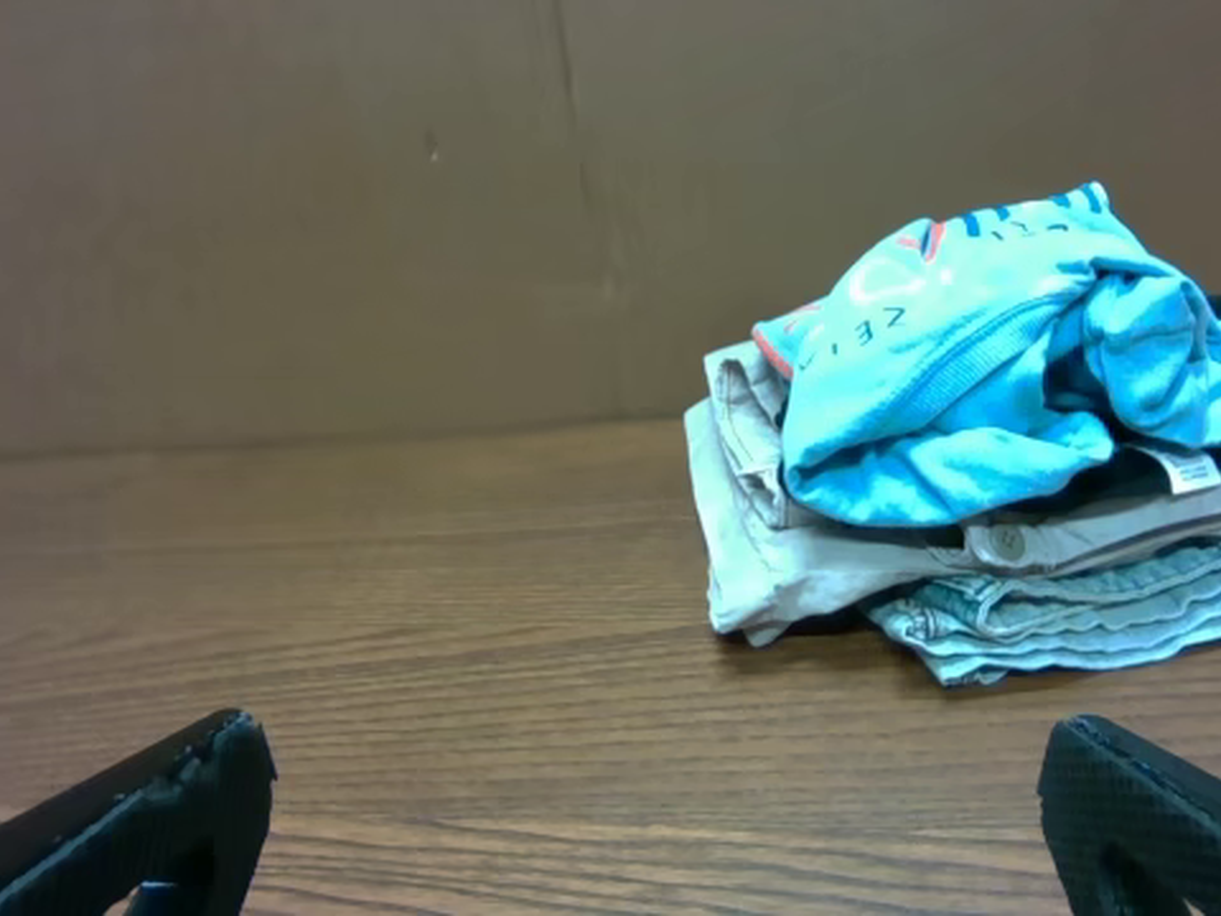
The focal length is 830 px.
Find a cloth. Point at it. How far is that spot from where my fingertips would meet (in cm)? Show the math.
Where the fingertips would meet: pixel (652, 757), depth ≈ 9.5 cm
Cloth: pixel (1110, 619), depth ≈ 34.3 cm
Ahead = object depth - fingertip depth = 34.3 - 9.5 = 24.8 cm
Right of the fingertips ≈ 19.1 cm
Down from the fingertips ≈ 3.4 cm
Total distance = √(ahead² + right² + down²) = √(24.8² + 19.1² + 3.4²) = 31.5 cm
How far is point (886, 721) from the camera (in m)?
0.340
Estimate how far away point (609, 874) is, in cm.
29.2
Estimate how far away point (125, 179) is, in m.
0.589
